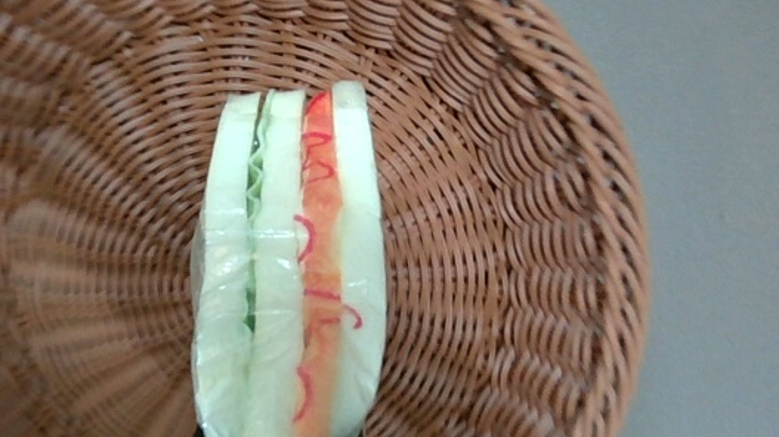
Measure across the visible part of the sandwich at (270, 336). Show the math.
Physical size: about 4.8 cm
Endpoints: (194, 336), (385, 336)
Apparent size = 385 - 194 = 191 px
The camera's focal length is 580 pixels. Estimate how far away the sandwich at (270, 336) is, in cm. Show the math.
Depth = focal length * physical size / apparent size = 580 * 4.8 / 191 = 14.6 cm
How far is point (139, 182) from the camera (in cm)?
24.5
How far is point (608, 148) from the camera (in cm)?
18.8
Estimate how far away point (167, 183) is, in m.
0.245
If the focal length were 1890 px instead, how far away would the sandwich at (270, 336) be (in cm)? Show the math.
Depth = focal length * physical size / apparent size = 1890 * 4.8 / 191 = 47.5 cm
